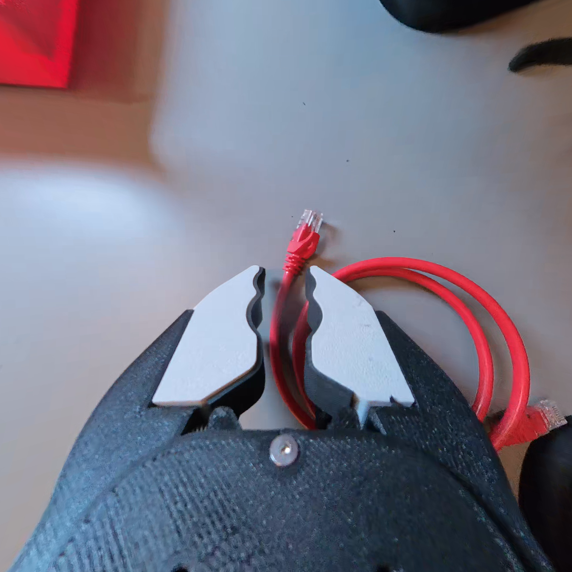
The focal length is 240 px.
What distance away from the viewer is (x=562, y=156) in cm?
15.2

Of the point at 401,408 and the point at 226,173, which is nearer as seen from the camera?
the point at 401,408

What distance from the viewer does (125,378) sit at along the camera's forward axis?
68 mm

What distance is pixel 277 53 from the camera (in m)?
0.158

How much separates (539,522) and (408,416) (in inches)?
6.53

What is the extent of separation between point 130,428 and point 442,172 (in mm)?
198

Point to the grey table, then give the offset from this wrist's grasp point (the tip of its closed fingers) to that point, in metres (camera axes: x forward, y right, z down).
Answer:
(402,155), offset (0.010, 0.075, -0.075)

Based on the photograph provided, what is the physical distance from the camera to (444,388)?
6.7 cm

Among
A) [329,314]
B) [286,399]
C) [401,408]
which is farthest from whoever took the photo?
[286,399]

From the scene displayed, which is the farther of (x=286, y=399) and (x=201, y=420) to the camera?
(x=286, y=399)

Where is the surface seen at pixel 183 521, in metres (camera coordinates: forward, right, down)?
(0.041, -0.017, 0.040)

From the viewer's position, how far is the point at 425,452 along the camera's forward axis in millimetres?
53

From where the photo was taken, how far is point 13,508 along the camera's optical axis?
14.9 cm

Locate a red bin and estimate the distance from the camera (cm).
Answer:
[31,43], 12.1 cm

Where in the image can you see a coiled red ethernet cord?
(498, 313)

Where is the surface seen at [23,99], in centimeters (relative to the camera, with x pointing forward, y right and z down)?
(15.9, -17.4, -12.4)

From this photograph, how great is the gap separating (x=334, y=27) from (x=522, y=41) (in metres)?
0.122

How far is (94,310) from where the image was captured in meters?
0.153

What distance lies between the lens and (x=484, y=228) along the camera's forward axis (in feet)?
0.497

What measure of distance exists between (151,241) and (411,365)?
15.8 cm
